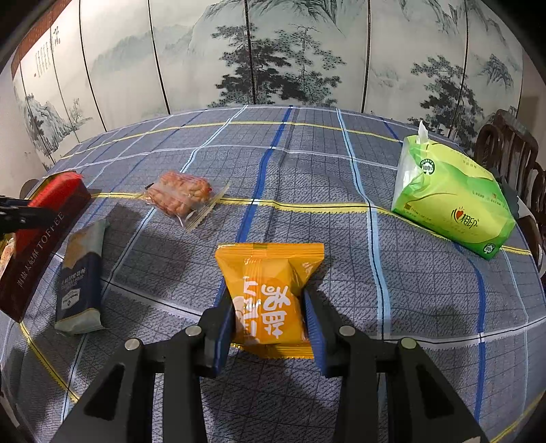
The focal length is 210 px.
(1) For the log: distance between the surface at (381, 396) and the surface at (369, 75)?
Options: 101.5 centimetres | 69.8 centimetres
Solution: 101.5 centimetres
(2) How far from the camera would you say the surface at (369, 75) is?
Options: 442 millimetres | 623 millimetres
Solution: 623 millimetres
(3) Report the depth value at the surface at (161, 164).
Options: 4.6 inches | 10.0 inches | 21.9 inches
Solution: 10.0 inches
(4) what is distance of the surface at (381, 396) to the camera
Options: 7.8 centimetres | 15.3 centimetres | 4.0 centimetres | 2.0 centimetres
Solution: 7.8 centimetres
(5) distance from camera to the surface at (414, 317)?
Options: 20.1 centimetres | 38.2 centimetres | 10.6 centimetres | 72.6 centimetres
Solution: 10.6 centimetres
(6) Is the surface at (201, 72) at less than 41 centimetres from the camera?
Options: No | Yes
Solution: No
